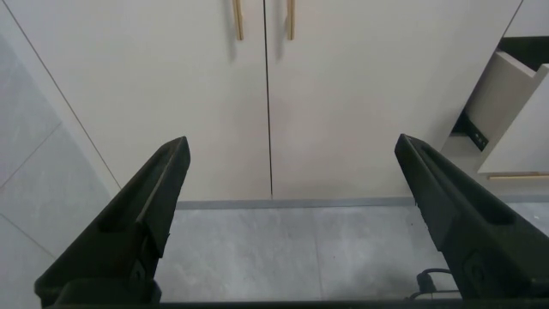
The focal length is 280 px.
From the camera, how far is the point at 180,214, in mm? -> around 857 millimeters
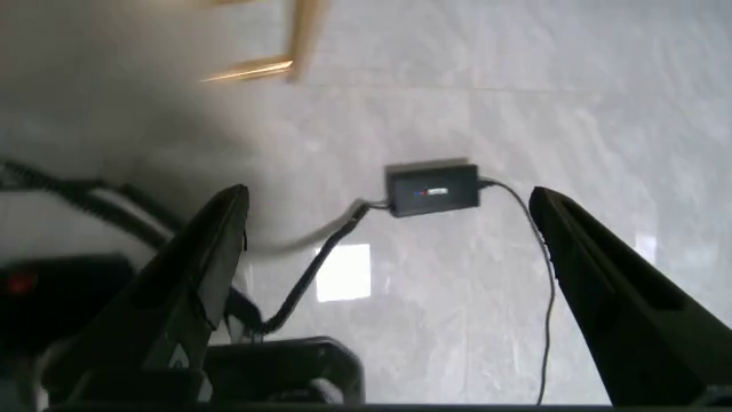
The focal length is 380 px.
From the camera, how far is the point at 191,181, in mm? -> around 736 millimeters
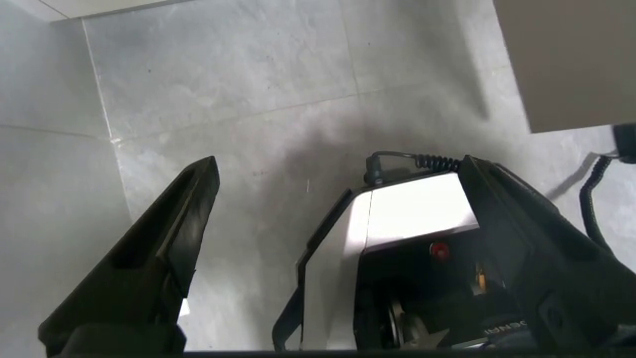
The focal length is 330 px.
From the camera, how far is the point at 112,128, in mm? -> around 700 millimeters
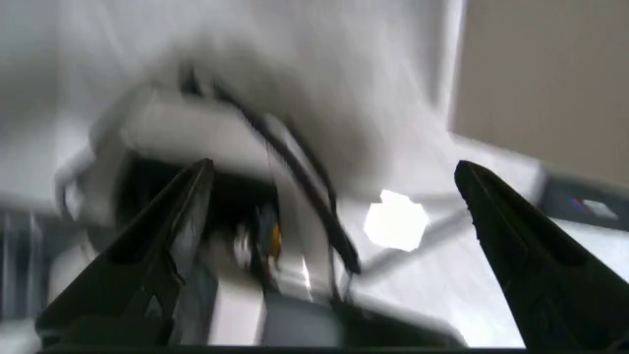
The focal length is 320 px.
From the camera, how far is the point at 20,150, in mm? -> around 758 millimeters
